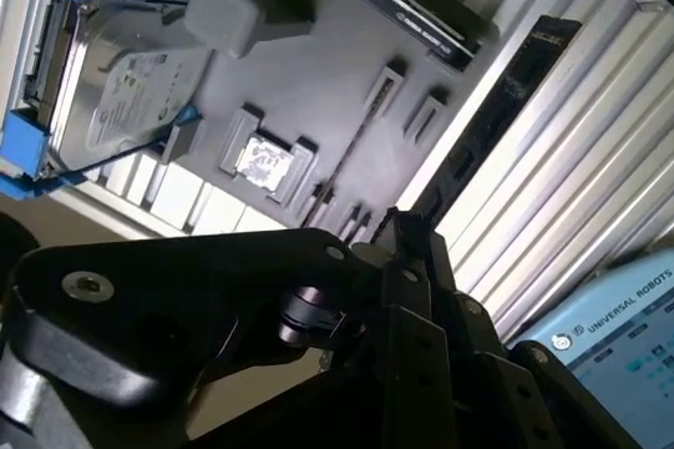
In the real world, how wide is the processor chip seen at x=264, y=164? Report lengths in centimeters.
~3.9 centimetres
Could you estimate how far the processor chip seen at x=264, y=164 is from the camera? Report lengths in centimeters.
~38.2 centimetres
